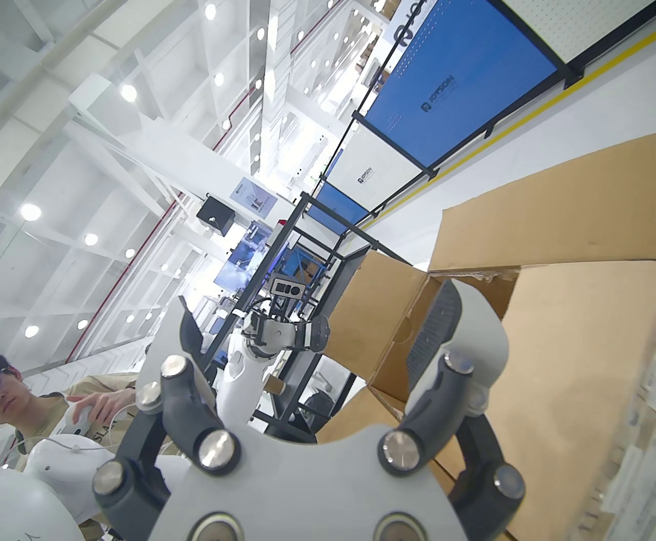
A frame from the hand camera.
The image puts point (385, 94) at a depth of 234.4 centimetres.
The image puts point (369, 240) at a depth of 102.2 centimetres.
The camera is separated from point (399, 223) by 295.5 centimetres.
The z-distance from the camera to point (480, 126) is 217.1 centimetres.
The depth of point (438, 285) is 44.4 centimetres.
